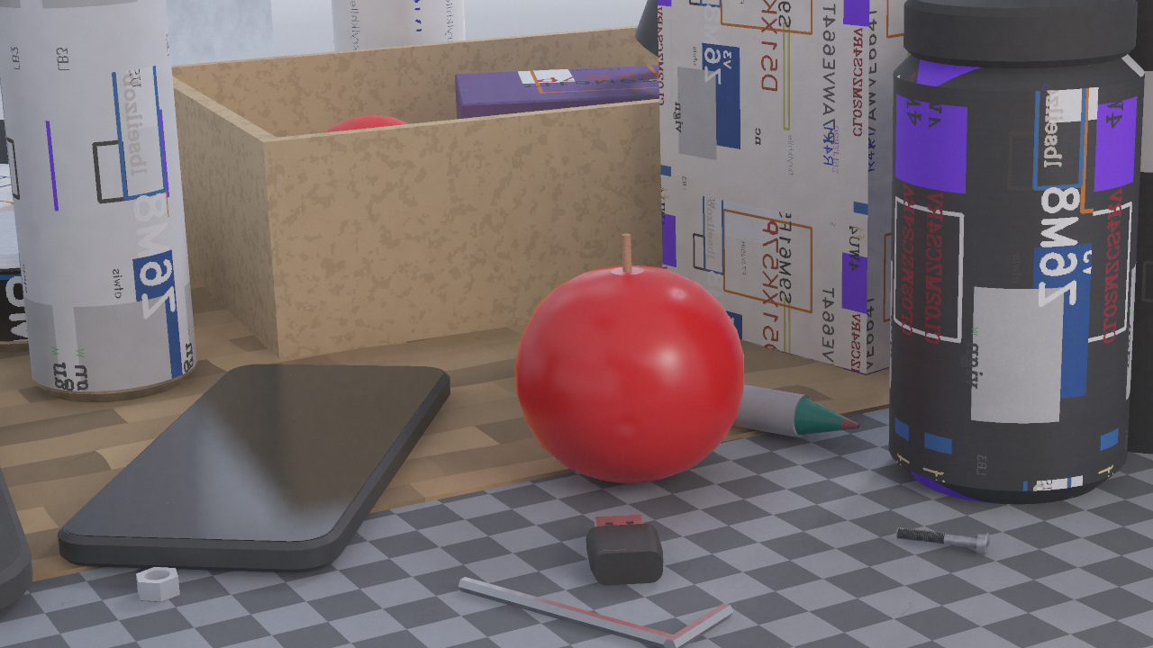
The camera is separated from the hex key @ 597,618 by 46.0 cm.
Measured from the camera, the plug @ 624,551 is 48.4 cm away.
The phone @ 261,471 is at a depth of 54.6 cm.
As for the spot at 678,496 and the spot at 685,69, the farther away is the spot at 685,69.
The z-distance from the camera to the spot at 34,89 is 60.8 cm.
